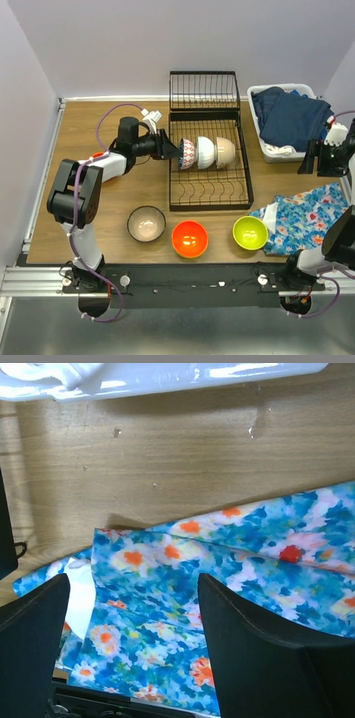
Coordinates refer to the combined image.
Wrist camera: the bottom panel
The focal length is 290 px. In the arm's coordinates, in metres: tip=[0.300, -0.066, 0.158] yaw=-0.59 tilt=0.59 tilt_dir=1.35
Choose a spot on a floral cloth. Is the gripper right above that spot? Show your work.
Floral cloth: pixel (260, 577)
Spot straight below the gripper: (172, 514)
Offset right in the image ≈ 0.084 m
Offset up in the image ≈ -0.052 m
Image right, in the arm's axes = (cos(yaw), sin(yaw)) = (cos(-0.59), sin(-0.59)) = (0.831, -0.556)
Image up, in the arm's axes = (-sin(yaw), cos(yaw)) = (0.556, 0.831)
Move = offset right · image right + offset up · image up = 0.084 · (0.831, -0.556) + (-0.052) · (0.556, 0.831) = (0.041, -0.090) m
Goal = tip + move = (0.300, -0.066) + (0.041, -0.090) = (0.341, -0.156) m
Length of the move = √(0.041² + (-0.090)²) = 0.099 m
Lined up (within 0.02 m)? 0.099 ≥ 0.02, so no
